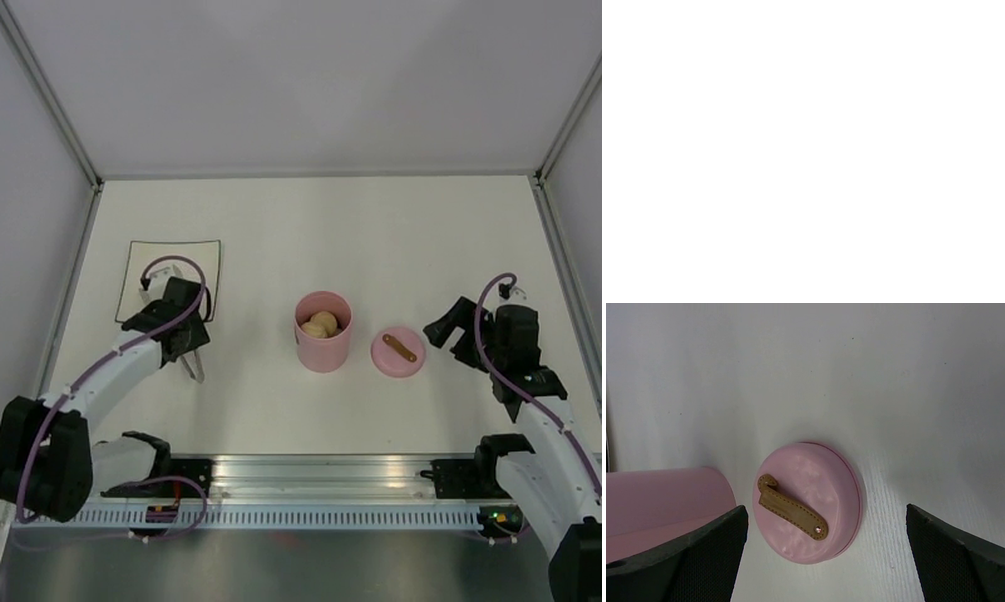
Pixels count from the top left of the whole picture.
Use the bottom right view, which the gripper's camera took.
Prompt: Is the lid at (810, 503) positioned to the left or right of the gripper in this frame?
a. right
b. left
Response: b

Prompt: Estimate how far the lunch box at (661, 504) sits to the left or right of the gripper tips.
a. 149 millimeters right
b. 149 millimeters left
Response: b

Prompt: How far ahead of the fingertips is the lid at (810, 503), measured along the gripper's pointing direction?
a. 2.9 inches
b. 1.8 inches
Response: b

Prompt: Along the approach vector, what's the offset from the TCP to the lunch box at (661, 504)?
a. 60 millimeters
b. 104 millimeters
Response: a

